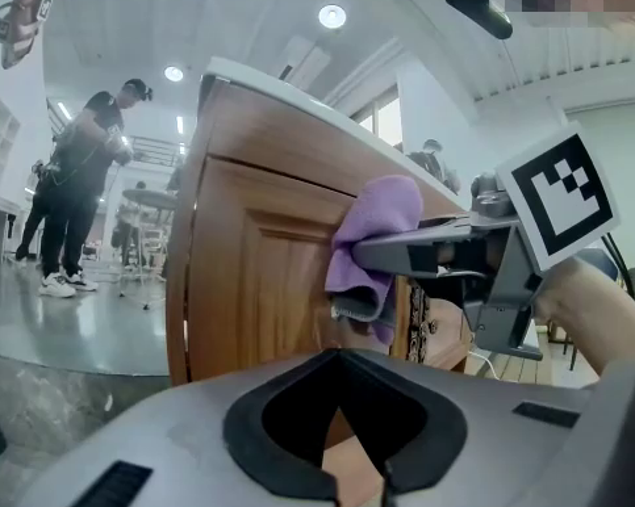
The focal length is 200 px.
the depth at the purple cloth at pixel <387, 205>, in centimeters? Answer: 16.0
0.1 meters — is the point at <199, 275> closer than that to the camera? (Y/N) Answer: N
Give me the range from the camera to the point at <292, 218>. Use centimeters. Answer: 16.6
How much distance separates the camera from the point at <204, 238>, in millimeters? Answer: 129
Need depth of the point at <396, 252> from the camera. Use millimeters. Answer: 140
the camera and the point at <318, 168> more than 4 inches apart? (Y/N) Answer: Y
